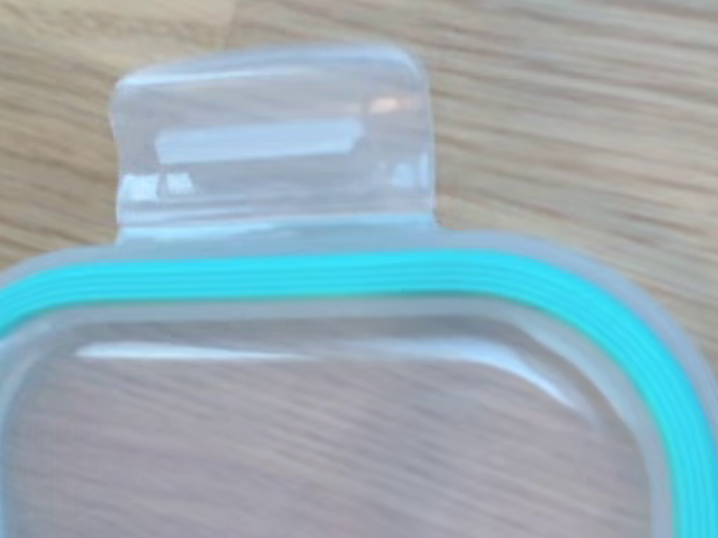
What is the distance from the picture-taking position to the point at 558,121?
0.151 meters

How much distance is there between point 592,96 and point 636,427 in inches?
1.81

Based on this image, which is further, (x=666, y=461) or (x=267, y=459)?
(x=267, y=459)

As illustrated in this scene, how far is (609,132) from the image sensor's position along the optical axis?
0.149 m

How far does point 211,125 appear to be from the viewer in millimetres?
164

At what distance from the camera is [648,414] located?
5.69 inches

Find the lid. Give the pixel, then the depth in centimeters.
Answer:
[308,533], 16.4 centimeters

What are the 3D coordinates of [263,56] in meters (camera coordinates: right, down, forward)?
(-0.014, -0.032, 0.161)

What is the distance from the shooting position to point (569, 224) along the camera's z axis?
15.1 centimetres

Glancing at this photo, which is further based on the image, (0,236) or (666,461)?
(0,236)

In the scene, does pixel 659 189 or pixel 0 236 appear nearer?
pixel 659 189

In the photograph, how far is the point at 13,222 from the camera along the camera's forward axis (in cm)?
17.4

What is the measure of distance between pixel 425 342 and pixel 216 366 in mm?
33

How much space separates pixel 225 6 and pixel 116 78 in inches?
0.83

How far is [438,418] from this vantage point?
0.519ft

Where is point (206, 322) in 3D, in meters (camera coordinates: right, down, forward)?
(-0.024, 0.008, 0.166)

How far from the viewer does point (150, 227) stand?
167 mm
